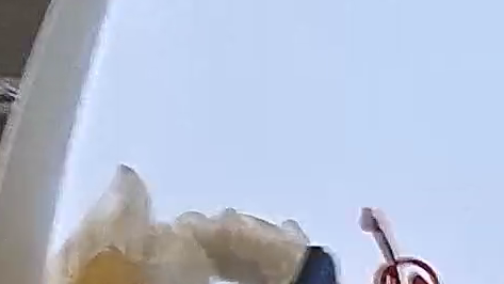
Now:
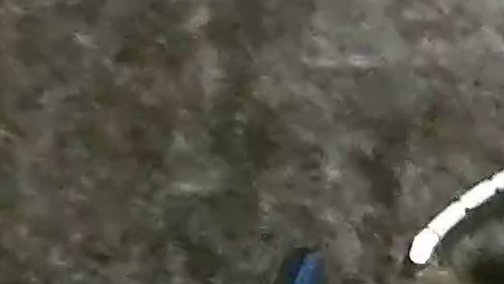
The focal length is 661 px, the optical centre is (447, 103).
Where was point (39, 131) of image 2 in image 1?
out of view
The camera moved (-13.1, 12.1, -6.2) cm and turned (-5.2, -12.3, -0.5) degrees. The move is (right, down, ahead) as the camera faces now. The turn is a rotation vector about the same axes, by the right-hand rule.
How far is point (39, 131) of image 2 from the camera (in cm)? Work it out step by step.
Same point in image 1: out of view, so can't triangulate
Depth ≈ 15.8 cm
